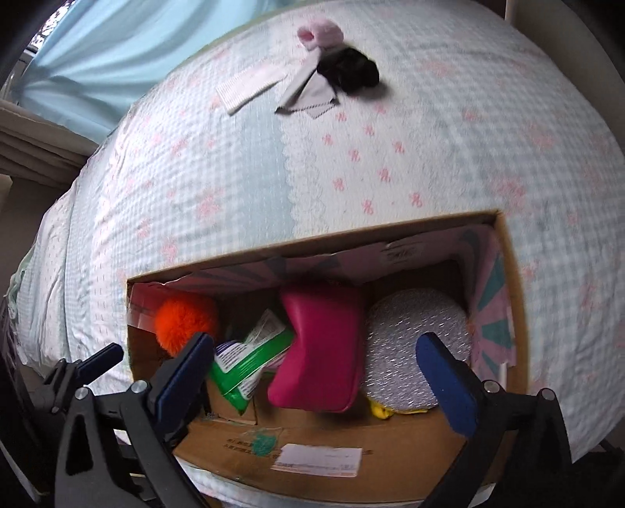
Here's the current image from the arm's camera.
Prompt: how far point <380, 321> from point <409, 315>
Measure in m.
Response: about 0.024 meters

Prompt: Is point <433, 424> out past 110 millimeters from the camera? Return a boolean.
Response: true

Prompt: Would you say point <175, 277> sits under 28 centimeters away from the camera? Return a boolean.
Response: true

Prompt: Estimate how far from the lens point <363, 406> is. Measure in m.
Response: about 0.189 meters

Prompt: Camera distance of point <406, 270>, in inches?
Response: about 7.5 inches

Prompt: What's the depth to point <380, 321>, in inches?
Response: about 7.3 inches

